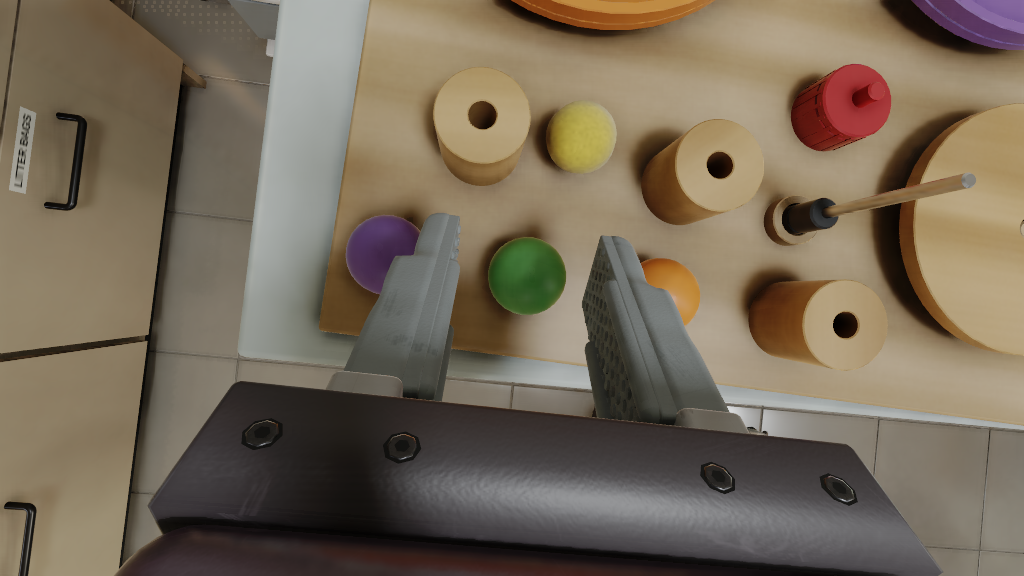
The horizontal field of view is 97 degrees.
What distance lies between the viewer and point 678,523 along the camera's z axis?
0.056 m

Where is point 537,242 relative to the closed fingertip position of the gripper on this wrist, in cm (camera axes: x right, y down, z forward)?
(0.6, -1.0, 3.6)

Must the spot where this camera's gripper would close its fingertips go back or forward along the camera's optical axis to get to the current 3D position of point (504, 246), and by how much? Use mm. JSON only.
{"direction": "forward", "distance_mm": 39}

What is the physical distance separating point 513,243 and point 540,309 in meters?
0.030

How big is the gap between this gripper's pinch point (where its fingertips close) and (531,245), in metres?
0.035

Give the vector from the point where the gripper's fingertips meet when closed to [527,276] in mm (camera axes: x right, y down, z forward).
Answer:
(2, 4, 28)

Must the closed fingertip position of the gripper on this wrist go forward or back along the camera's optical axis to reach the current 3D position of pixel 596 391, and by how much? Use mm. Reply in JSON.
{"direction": "back", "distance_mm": 32}

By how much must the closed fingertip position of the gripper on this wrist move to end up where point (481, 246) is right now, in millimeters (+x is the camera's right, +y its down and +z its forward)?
(-19, -11, 61)

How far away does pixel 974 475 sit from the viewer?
3.738 feet

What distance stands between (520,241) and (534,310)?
29 millimetres

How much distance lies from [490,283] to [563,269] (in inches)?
1.23

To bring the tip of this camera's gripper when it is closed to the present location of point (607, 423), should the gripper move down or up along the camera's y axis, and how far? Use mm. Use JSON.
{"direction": "down", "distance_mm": 29}

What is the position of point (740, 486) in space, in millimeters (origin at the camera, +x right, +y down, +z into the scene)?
(31, 27, 62)

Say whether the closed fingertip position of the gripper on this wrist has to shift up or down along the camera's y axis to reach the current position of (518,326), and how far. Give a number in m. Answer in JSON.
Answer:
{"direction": "down", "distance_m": 0.027}

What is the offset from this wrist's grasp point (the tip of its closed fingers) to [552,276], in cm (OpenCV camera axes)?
(1.2, 0.4, 3.1)

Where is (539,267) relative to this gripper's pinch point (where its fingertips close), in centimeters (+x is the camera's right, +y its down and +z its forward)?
(0.7, 0.1, 2.9)

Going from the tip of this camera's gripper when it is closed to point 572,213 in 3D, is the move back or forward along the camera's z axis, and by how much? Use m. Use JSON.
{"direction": "forward", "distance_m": 0.065}

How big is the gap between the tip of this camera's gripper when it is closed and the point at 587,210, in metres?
0.079

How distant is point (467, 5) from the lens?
21.6 centimetres

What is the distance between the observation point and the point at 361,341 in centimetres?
8.9
